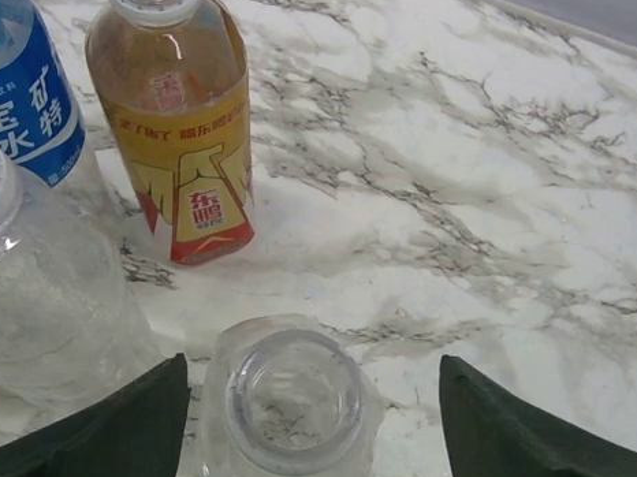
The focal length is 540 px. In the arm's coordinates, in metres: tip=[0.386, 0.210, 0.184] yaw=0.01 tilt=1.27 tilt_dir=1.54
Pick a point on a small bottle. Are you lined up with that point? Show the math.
Small bottle: at (291, 414)
Where the gripper would land if lowered straight down: (285, 450)
Gap right in the image ≈ 0.003 m
Gap up in the image ≈ 0.020 m
Image right, in the arm's axes = (cos(yaw), sin(yaw)) = (cos(0.01), sin(0.01)) = (1.000, 0.010)
Image up, in the arm's axes = (-sin(yaw), cos(yaw)) = (-0.010, 1.000)
Move = gap right * image right + gap up * image up = 0.003 * (1.000, 0.010) + 0.020 * (-0.010, 1.000) = (0.003, 0.020) m
New position = tip + move = (0.386, 0.210) + (0.003, 0.020) = (0.389, 0.230) m
Distance to move = sqrt(0.003^2 + 0.020^2) = 0.02022 m
Lined up (within 0.02 m)? 0.02022 >= 0.02, so no
